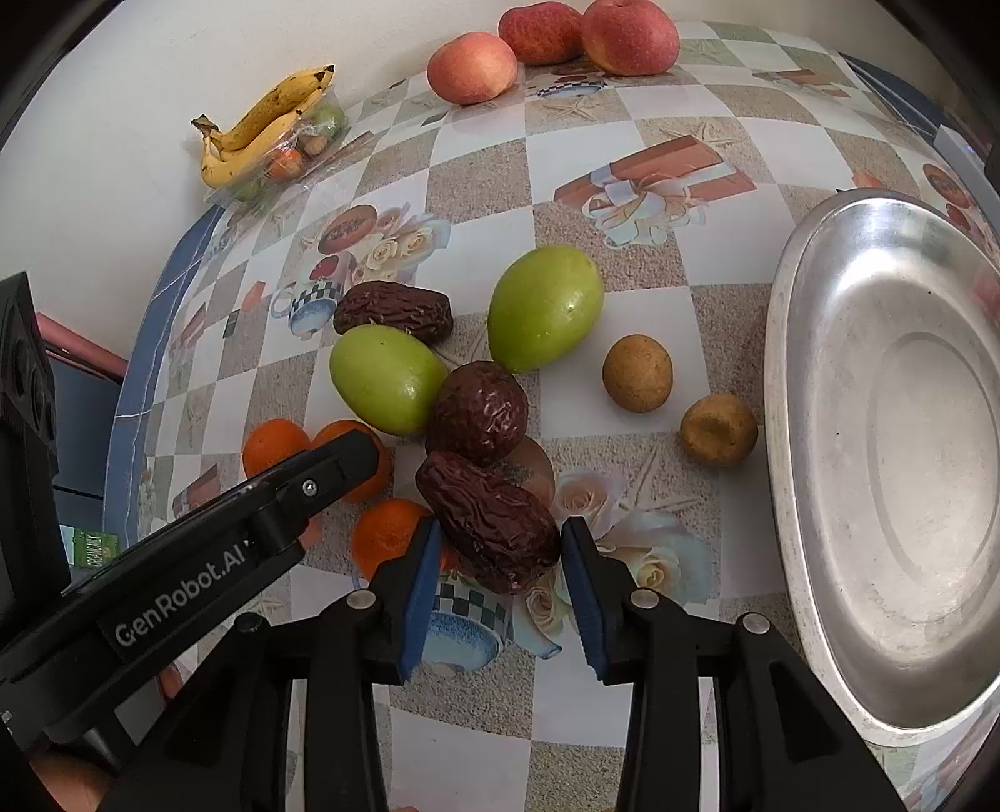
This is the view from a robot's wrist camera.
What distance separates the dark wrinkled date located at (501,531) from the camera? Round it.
11 centimetres
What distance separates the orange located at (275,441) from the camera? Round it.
16 centimetres
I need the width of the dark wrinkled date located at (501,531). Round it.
3 centimetres
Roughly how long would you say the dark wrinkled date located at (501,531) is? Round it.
5 centimetres
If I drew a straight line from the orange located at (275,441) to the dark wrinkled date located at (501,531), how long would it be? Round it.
12 centimetres
